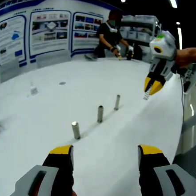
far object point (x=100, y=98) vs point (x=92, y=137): Point (x=100, y=98)
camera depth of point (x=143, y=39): 191.1 centimetres
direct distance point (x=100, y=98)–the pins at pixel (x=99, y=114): 14.0 centimetres
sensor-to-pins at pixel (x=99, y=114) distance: 26.4 centimetres
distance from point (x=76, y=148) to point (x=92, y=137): 5.4 centimetres
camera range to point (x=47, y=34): 144.8 centimetres
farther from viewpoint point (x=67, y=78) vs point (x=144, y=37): Point (x=144, y=37)
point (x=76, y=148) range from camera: 20.3 centimetres
